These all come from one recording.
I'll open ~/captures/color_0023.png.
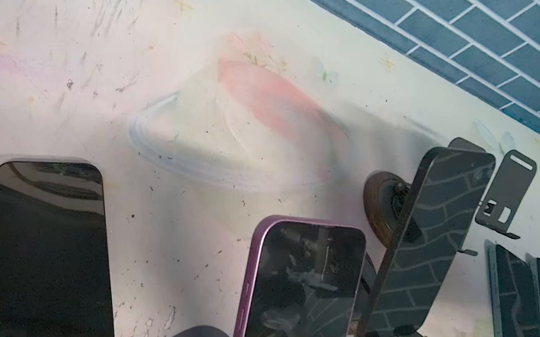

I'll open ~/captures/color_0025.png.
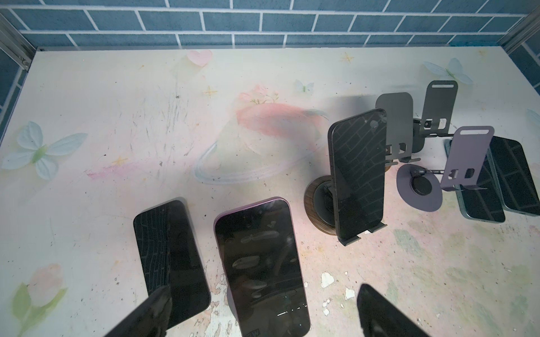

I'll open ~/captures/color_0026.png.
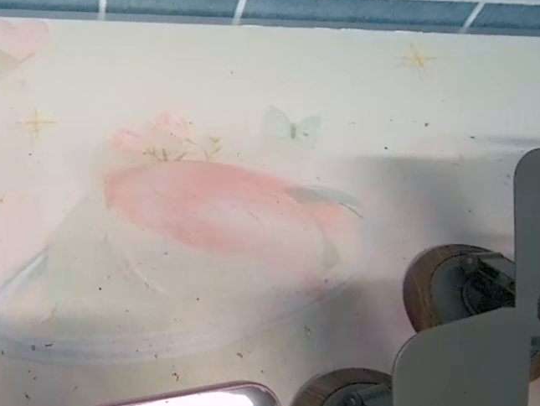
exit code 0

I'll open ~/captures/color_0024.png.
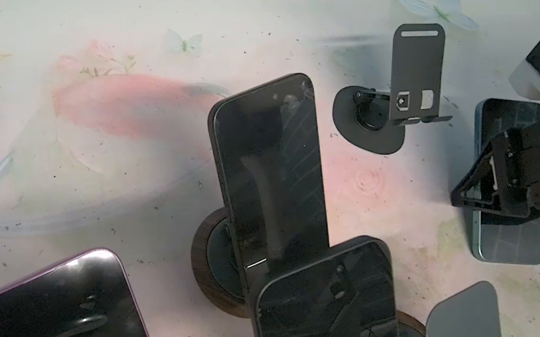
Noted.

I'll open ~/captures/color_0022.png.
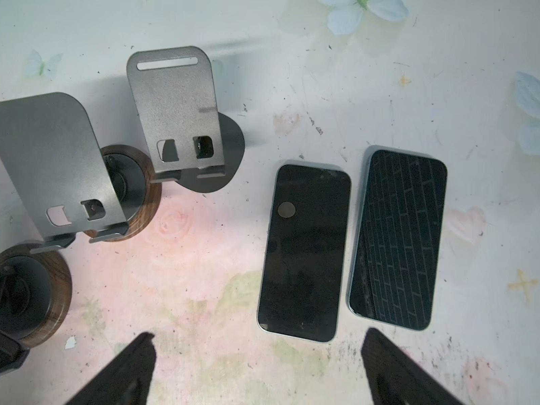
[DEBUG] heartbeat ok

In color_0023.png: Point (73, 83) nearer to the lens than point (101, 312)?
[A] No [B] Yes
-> A
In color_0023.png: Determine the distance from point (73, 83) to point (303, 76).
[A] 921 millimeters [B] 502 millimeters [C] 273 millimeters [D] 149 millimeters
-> C
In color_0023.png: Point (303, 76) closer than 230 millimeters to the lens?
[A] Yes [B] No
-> B
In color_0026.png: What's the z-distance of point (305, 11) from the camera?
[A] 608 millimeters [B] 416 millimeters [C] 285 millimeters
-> A
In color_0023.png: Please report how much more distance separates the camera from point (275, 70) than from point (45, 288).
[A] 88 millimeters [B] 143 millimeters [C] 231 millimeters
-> C
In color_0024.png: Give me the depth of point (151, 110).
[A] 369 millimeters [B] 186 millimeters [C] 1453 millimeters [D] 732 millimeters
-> A
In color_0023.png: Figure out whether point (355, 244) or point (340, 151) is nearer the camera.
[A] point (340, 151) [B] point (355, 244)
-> B
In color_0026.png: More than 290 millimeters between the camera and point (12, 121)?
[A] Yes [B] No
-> A
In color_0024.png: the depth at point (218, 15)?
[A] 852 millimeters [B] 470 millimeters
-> B
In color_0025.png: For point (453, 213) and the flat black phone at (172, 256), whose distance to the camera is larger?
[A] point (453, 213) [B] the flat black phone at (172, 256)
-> A
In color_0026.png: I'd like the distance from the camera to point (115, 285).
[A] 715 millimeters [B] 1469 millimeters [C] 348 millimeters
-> C
